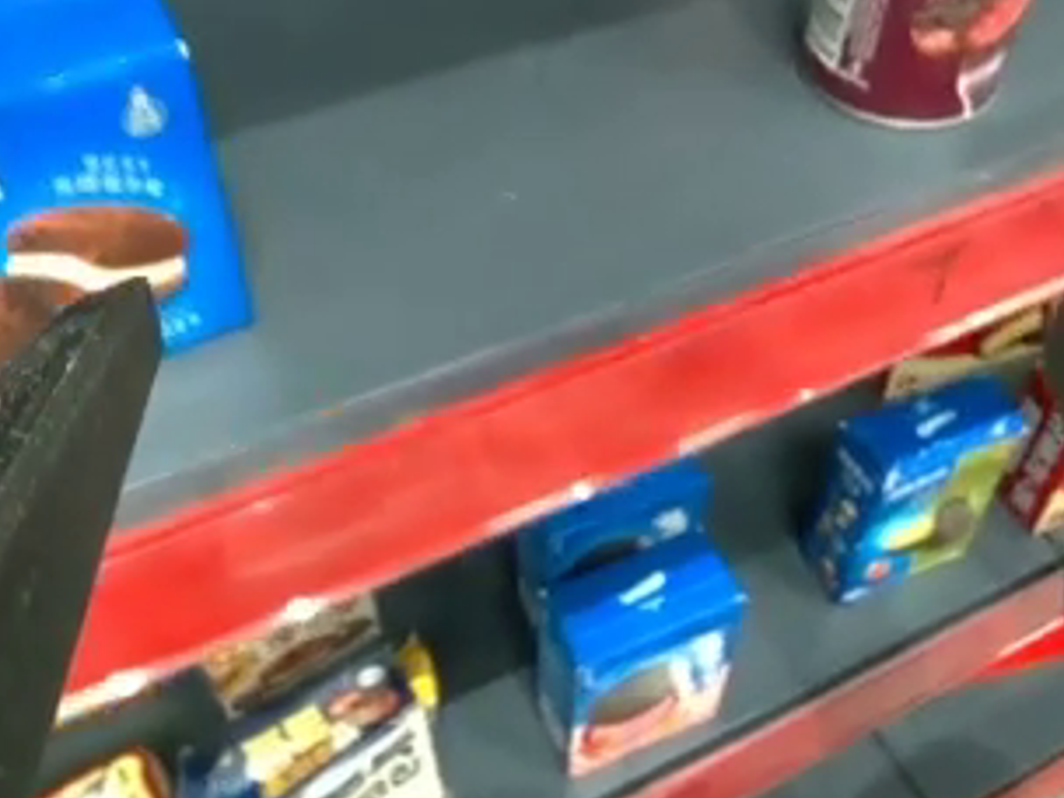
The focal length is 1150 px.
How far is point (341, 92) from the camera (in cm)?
37.9
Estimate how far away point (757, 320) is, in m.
0.328
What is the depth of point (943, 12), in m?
0.336
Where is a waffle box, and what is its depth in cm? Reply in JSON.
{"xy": [918, 463], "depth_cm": 63.5}
